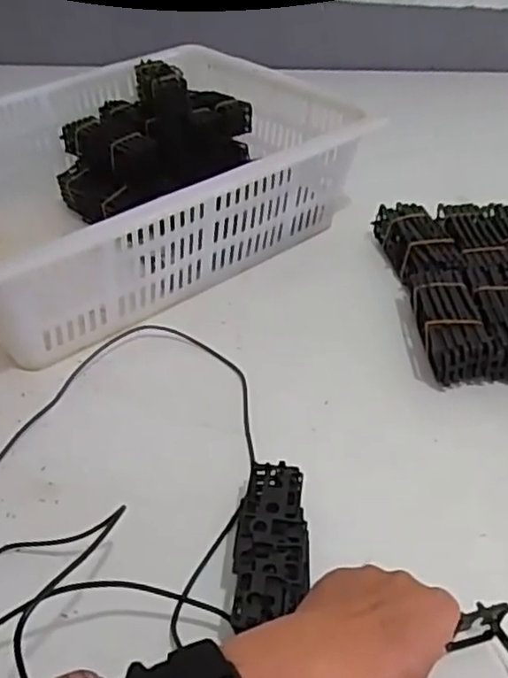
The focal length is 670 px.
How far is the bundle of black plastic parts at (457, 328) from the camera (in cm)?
62.1
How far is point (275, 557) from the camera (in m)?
0.43
